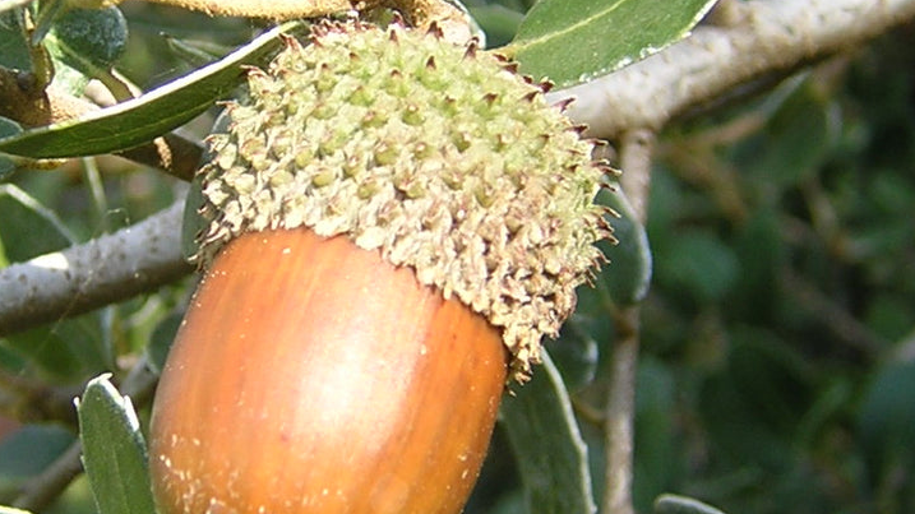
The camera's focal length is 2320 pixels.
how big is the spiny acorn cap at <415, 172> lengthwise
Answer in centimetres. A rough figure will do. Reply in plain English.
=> The longest side of the spiny acorn cap at <415, 172> is approximately 2 cm.
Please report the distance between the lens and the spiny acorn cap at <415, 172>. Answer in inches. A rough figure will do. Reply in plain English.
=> In this image, the depth of the spiny acorn cap at <415, 172> is roughly 5 in.
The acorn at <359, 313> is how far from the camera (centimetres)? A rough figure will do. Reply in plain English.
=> The acorn at <359, 313> is at a depth of 13 cm.
